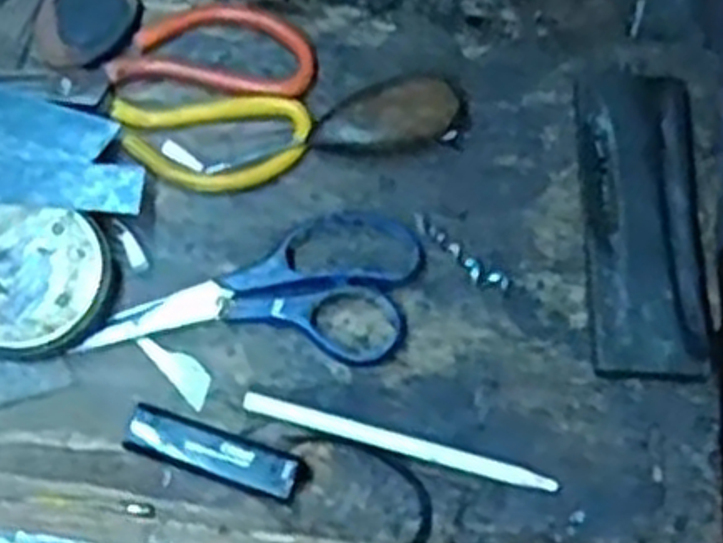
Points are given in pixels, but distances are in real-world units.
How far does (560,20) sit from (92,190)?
25.8 cm

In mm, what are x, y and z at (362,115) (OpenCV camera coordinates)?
(0, -75, 550)

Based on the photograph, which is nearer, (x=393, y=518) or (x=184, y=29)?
(x=393, y=518)

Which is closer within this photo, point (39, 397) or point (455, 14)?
point (39, 397)

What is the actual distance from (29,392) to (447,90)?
24.4 centimetres

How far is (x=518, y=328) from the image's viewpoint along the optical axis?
21.19 inches

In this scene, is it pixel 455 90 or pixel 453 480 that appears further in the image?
pixel 455 90

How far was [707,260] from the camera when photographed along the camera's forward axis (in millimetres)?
555

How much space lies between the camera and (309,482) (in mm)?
519

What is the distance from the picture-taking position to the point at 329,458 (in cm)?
51.8

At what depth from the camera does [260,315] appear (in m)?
0.528

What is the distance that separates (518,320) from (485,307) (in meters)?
0.017

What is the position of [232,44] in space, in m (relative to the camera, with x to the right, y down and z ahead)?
(-0.066, -0.115, 0.574)

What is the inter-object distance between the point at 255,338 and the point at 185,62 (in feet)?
0.481

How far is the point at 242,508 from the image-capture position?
50.9cm

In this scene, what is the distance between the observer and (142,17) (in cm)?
57.4

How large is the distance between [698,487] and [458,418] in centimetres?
11.1

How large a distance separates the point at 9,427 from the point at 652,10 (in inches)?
15.33

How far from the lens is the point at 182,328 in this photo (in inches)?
20.80

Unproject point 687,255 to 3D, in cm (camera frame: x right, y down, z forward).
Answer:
(15.3, -0.7, 54.6)

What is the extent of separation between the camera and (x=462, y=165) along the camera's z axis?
0.564m
